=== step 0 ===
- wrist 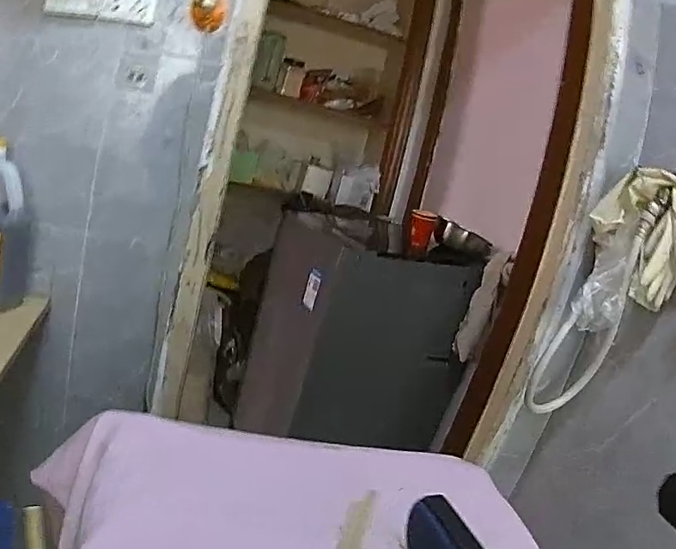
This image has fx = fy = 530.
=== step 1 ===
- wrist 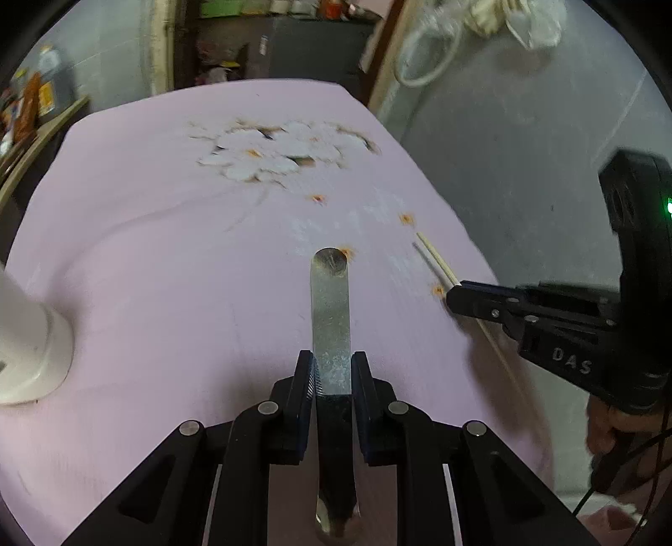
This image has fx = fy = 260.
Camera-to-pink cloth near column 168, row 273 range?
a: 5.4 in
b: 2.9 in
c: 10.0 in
a
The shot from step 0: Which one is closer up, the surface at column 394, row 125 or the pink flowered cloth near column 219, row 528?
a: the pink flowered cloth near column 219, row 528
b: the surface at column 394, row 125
a
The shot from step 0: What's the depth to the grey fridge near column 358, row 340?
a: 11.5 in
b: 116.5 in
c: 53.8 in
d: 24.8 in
c
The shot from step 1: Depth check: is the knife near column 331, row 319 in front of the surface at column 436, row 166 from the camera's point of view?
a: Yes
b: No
a
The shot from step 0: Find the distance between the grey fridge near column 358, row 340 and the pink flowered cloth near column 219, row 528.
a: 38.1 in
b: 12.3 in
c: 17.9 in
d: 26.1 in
a
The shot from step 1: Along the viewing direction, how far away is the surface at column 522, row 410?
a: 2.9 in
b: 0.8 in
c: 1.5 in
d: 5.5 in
d
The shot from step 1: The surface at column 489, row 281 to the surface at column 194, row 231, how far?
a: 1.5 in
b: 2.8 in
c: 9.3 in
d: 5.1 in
c
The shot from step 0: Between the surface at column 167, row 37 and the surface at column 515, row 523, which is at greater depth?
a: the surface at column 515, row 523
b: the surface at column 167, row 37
b
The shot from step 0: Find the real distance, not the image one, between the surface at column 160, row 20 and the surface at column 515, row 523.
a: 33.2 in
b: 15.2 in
a
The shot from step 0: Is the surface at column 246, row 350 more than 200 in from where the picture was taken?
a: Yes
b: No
b
